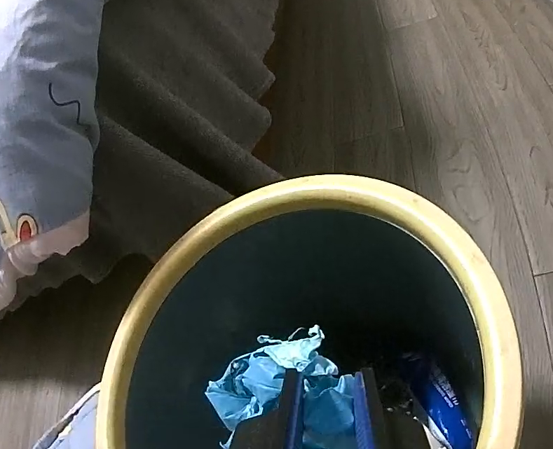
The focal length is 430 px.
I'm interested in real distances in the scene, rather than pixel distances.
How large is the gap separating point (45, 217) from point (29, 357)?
2.658 ft

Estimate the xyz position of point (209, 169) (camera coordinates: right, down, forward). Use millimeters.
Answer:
(-69, -56, 436)

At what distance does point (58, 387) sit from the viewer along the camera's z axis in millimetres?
754

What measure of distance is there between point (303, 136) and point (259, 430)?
692 mm

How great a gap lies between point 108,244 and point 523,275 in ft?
1.610

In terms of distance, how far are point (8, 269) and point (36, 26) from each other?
261 millimetres

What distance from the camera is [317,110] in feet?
2.536

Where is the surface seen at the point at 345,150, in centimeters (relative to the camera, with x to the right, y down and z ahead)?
(10.8, -11.9, 67.2)

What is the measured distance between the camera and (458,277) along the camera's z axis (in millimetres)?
188

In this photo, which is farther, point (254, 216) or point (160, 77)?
point (160, 77)

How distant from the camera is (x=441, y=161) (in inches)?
22.12

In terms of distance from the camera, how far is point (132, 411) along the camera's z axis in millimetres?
266

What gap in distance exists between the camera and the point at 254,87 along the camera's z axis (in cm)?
58.1

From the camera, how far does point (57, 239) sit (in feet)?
0.904

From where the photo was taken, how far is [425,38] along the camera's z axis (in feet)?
2.446

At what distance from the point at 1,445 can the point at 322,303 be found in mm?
960

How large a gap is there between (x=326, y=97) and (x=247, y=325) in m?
0.561

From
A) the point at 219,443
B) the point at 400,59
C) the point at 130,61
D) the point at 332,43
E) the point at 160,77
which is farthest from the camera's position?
the point at 332,43

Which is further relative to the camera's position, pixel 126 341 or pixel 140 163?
pixel 140 163

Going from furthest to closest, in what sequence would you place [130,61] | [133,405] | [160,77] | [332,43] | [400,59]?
[332,43] > [400,59] > [160,77] > [130,61] > [133,405]

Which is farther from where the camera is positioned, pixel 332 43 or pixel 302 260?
pixel 332 43

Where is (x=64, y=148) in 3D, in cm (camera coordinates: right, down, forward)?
(-14.6, -5.5, 26.9)

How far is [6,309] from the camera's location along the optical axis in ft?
2.239
